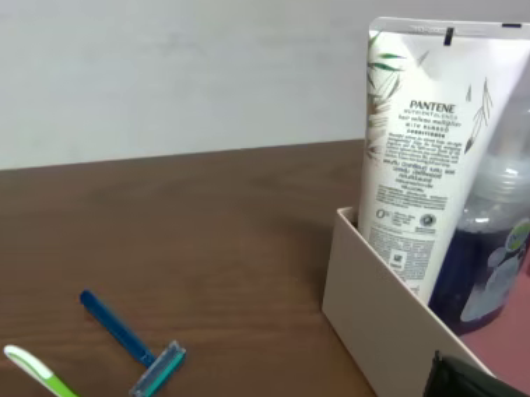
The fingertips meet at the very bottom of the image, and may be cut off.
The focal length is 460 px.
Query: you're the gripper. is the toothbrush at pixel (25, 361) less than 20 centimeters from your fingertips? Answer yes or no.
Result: No
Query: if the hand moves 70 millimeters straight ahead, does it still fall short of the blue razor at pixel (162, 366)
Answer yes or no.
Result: Yes
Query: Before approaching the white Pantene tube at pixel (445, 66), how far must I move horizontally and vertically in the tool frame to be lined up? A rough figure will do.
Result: Move 12 centimeters right and 4 centimeters up.
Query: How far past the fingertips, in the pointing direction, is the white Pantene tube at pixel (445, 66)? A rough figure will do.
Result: It's 17 centimeters.
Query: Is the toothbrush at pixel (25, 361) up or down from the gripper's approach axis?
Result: Move down.
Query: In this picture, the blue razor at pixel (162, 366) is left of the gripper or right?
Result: Pretty sure it's left.
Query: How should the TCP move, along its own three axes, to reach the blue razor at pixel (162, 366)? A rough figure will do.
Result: Shift 2 centimeters left, 15 centimeters down and 16 centimeters forward.
